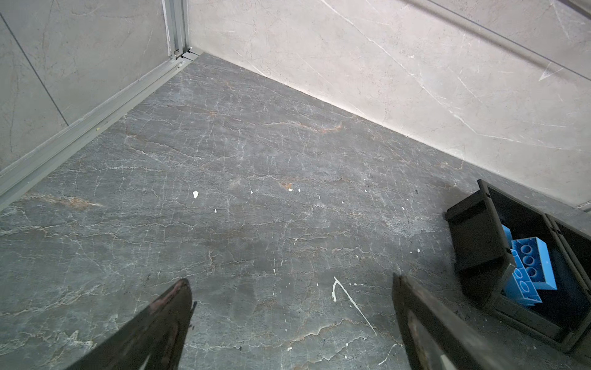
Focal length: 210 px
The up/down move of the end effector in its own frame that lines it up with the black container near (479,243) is 128 mm down.
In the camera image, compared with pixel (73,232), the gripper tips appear lower.
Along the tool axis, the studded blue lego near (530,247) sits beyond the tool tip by 161 mm.
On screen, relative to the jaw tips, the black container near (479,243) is higher.
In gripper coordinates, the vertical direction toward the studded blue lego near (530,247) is down.
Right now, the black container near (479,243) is 339 mm from the gripper tips.
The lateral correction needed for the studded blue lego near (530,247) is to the right.
